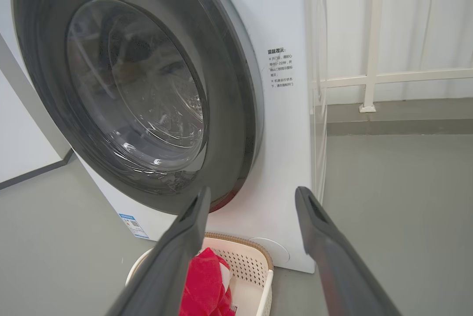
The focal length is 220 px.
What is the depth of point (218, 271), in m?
0.447
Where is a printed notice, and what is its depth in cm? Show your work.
Location: (280, 57)
Endpoints: (280, 48), (282, 87)
Span in pixels = sqrt((282 - 280)**2 + (87 - 48)**2) = 39 px
True span ~ 4.9 cm
Depth = focal length * true span / span in pixels = 220 * 4.9 / 39 = 27.6 cm
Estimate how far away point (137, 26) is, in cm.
31.7
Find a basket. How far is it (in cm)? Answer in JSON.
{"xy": [245, 255], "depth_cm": 48.3}
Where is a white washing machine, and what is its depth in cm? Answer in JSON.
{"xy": [159, 122], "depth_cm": 46.5}
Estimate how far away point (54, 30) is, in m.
0.344
